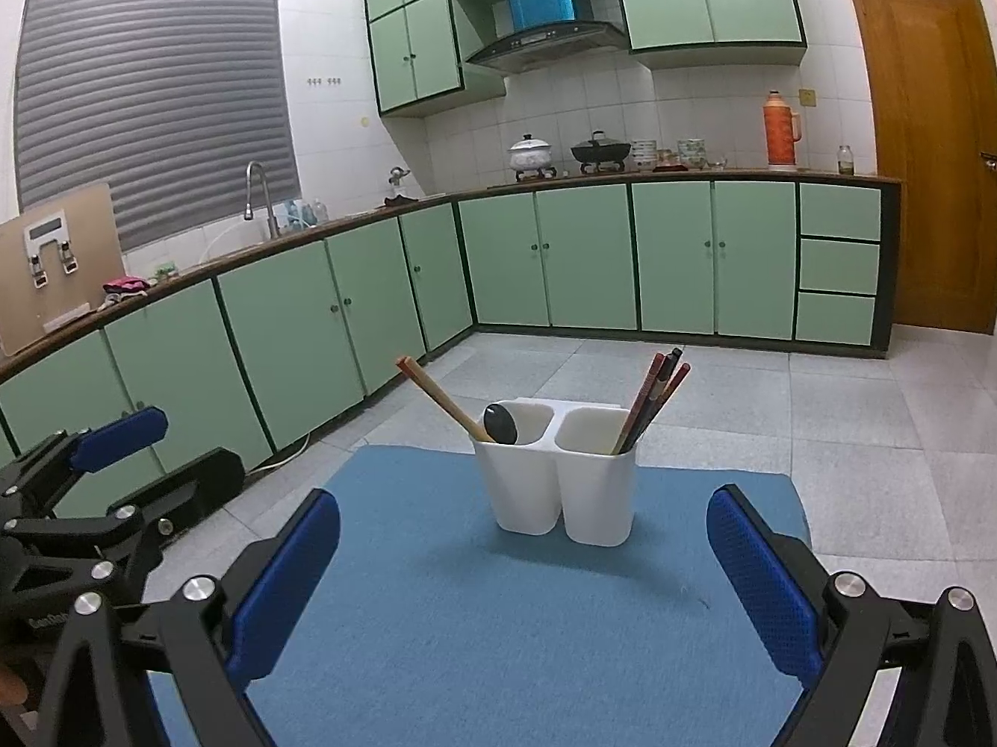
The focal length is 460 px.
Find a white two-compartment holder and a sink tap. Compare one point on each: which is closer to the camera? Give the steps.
White two-compartment holder: pixel (561, 465), depth: about 38.6 cm
Sink tap: pixel (255, 169), depth: about 164.8 cm
Compare the depths: 38.6 < 164.8
Closer: white two-compartment holder
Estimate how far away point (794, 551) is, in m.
0.081
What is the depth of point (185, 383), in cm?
118.5
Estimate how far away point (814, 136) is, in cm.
178.2
